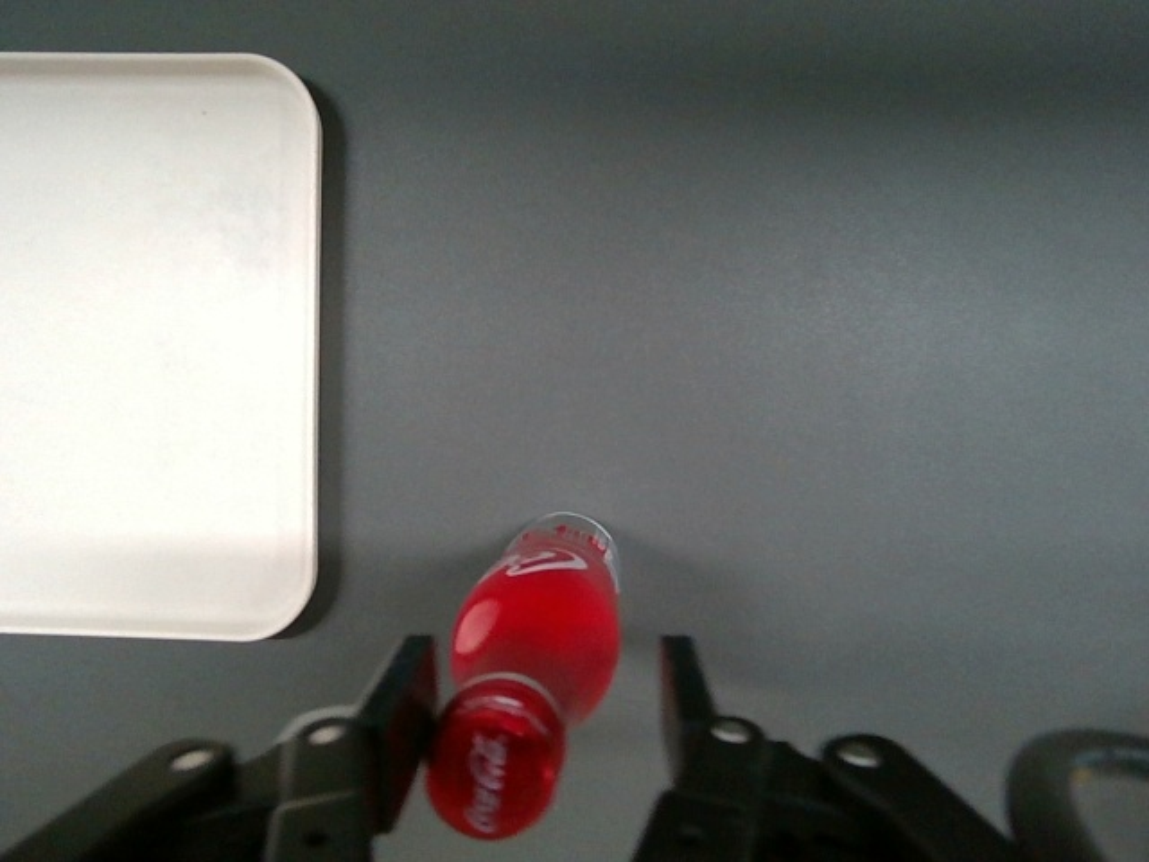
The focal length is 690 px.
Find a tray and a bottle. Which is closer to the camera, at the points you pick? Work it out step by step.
Tray: pixel (162, 171), depth ≈ 31.9 cm
Bottle: pixel (535, 638), depth ≈ 18.1 cm
Comparison: 18.1 < 31.9
Closer: bottle
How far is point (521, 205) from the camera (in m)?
0.315
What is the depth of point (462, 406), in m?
0.318
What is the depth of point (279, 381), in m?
0.320
